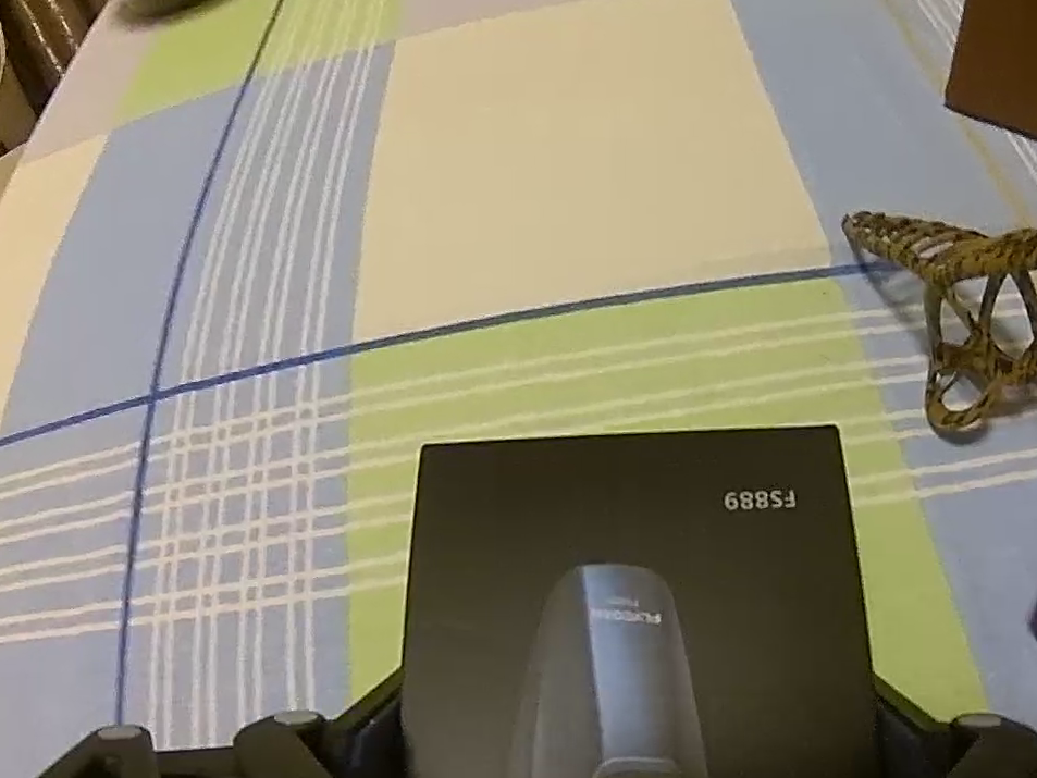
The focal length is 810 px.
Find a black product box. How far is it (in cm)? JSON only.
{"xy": [642, 687], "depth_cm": 11.0}
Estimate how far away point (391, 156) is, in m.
0.265
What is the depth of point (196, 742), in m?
0.175
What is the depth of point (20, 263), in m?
0.261
